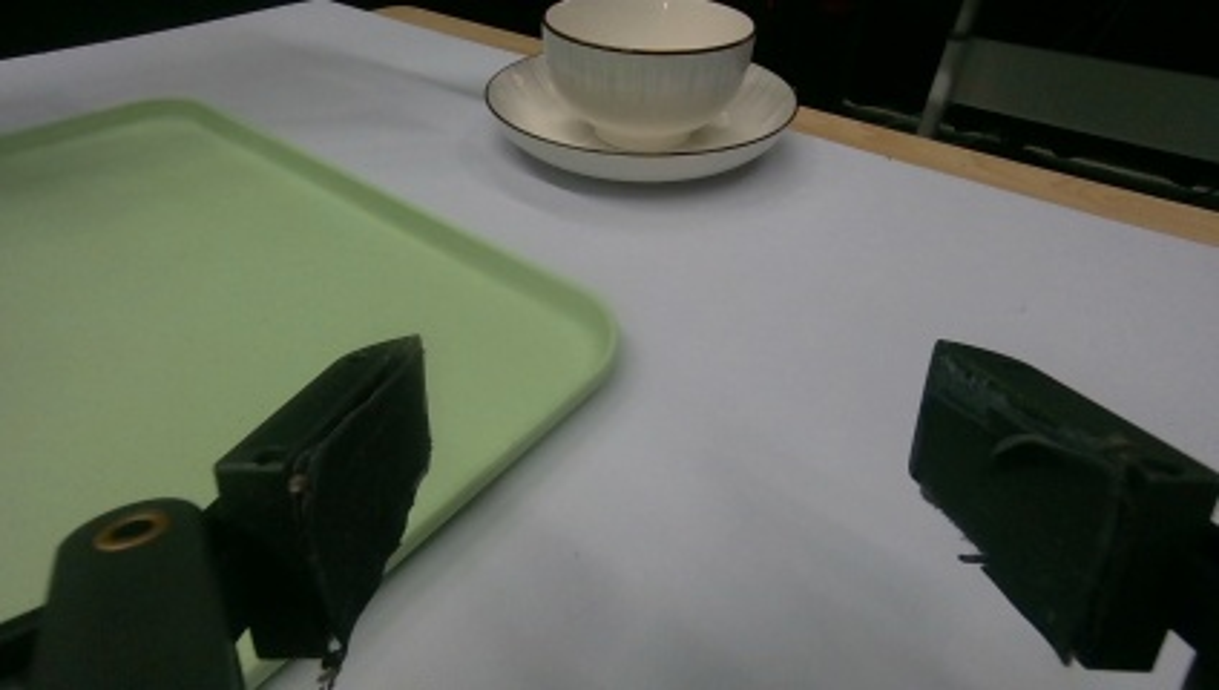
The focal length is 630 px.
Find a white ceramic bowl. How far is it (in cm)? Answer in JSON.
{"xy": [645, 56], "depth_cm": 29.1}
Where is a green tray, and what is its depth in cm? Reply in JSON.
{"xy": [208, 265], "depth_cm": 27.6}
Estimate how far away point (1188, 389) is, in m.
0.229
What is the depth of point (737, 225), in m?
0.313
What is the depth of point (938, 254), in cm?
29.6
